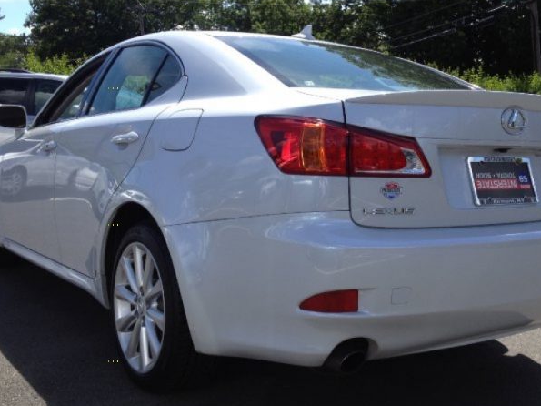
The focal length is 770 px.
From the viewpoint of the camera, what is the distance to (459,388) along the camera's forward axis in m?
3.52

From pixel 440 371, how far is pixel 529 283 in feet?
2.98

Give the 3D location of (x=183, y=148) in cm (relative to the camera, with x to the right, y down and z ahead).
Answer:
(-36, -23, 320)

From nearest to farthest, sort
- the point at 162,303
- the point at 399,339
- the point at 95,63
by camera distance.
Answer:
the point at 399,339, the point at 162,303, the point at 95,63

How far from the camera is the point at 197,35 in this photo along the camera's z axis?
3.76m

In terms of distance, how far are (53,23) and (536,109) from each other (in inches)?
3063

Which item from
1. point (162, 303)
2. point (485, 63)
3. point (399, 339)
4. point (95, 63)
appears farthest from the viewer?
point (485, 63)

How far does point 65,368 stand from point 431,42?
117 feet

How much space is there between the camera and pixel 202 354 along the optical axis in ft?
10.6

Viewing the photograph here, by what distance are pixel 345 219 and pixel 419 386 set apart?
1.18m

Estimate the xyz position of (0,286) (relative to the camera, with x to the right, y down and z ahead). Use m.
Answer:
(-1.90, 0.58, 5.47)

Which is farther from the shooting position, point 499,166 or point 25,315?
point 25,315

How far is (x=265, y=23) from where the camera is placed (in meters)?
69.8

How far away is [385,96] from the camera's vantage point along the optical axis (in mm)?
2867

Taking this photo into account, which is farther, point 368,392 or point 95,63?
point 95,63

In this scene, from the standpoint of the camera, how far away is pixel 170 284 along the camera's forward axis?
3.17 m

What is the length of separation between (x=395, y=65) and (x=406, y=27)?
35455 mm

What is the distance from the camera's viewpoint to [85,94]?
453cm

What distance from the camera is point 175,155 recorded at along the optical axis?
3.23 metres

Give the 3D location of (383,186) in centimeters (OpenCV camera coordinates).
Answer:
(41, -6, 280)

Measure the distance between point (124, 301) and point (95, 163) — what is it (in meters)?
0.73

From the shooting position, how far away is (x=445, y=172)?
9.63 ft
